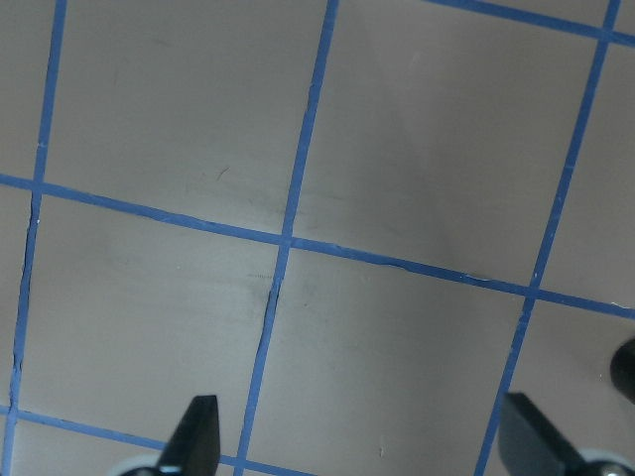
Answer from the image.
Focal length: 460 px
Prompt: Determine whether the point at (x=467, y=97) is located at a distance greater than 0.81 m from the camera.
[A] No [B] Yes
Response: A

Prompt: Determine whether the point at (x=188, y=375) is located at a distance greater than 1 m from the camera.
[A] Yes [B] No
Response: B

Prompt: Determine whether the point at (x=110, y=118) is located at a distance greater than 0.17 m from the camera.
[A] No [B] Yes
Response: B

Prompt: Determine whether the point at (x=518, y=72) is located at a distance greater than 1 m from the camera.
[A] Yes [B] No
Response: B

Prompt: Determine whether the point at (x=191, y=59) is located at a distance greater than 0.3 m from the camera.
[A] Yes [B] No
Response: A

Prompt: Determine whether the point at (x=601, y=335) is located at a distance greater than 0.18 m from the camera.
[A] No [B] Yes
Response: B

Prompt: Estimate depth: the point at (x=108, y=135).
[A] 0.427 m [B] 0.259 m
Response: A

